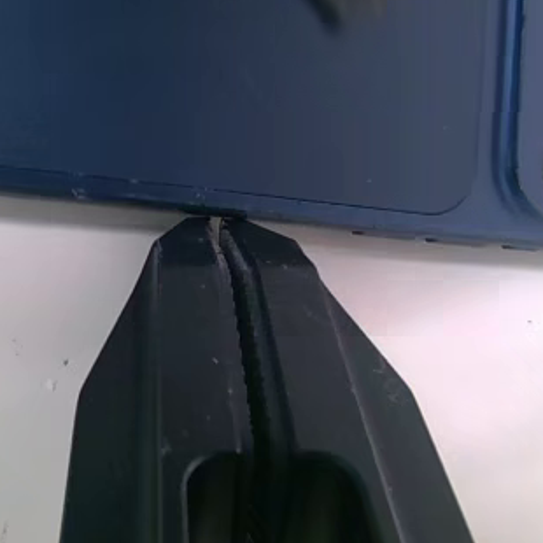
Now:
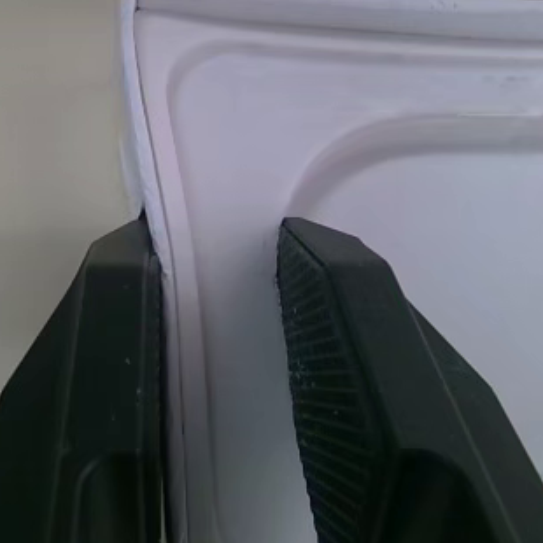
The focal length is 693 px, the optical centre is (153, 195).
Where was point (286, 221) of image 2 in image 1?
moved
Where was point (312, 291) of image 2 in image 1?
on the gripper
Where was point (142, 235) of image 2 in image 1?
on the gripper
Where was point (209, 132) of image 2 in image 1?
out of view
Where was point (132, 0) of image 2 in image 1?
out of view
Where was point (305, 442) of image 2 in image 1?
on the gripper
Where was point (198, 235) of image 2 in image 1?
out of view
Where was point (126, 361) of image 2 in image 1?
on the gripper
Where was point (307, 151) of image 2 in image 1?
out of view
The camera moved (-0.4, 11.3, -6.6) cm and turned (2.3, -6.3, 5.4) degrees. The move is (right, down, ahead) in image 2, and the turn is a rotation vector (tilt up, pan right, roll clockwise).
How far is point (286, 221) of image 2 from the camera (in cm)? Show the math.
Match in image 1: it moved, so can't triangulate
Depth ≈ 9.3 cm
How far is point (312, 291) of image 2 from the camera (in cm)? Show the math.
Match in image 1: it moves with the camera, so can't triangulate
Depth ≈ 7.5 cm
